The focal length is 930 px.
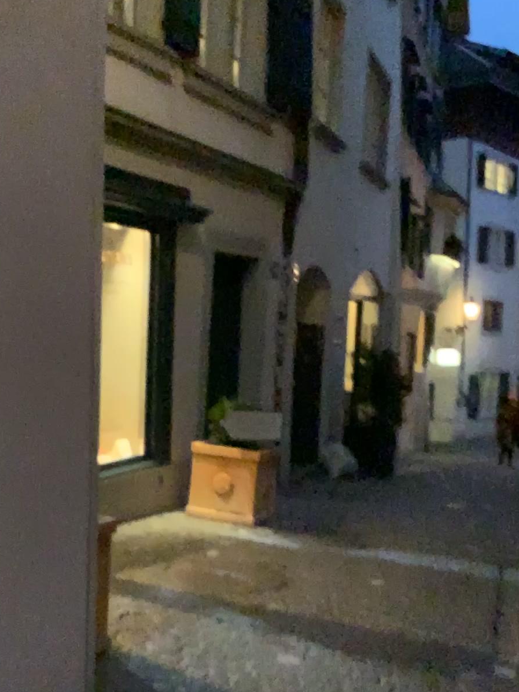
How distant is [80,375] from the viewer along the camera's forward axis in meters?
2.71

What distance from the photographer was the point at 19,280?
2493mm

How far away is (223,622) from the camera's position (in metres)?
4.08

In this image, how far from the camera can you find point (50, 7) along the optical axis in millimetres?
2580

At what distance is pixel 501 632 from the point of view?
4.28 metres

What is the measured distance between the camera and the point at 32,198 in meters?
2.56

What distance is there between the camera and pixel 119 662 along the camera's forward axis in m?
3.51

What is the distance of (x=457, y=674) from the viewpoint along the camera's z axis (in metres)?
3.71

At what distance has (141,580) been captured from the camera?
4.64 meters
